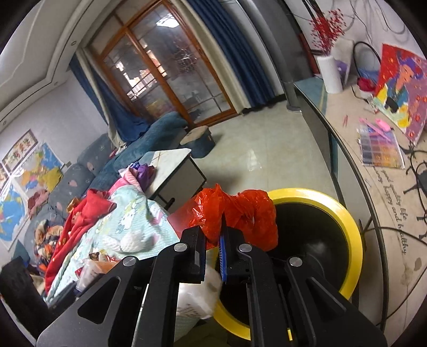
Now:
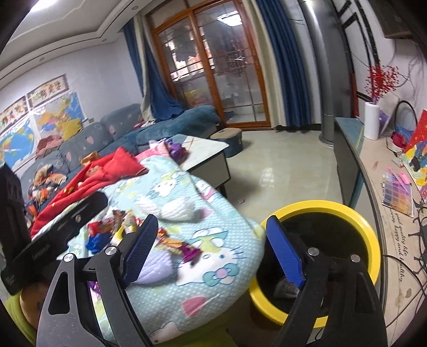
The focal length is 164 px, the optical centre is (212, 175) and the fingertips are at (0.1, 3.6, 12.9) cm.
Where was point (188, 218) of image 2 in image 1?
[141, 248]
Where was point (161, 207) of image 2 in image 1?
[120, 243]
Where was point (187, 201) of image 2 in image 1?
[134, 234]
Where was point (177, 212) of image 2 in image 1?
[129, 245]
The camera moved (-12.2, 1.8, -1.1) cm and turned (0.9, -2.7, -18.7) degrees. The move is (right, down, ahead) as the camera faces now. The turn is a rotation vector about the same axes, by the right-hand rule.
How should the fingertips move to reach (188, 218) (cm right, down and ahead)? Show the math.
Match in image 1: (141, 248)
Lens distortion: too large to triangulate
Depth ≈ 29.1 cm
Right of the camera ≈ -4.3 cm
Down from the camera ≈ 7.9 cm
From the fingertips = (right, down, depth) - fingertips = (-4.3, 7.9, 29.1) - (0.1, 3.6, 12.9) = (-4.4, 4.3, 16.2) cm
Is that point where the fingertips would close? no
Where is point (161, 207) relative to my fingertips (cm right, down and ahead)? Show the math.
Match in image 1: (120, 243)
Lens distortion: too large to triangulate
Depth ≈ 31.7 cm
Right of the camera ≈ -10.3 cm
Down from the camera ≈ 6.5 cm
From the fingertips = (right, down, depth) - fingertips = (-10.3, 6.5, 31.7) - (0.1, 3.6, 12.9) = (-10.4, 2.9, 18.8) cm
Is that point where the fingertips would close? no
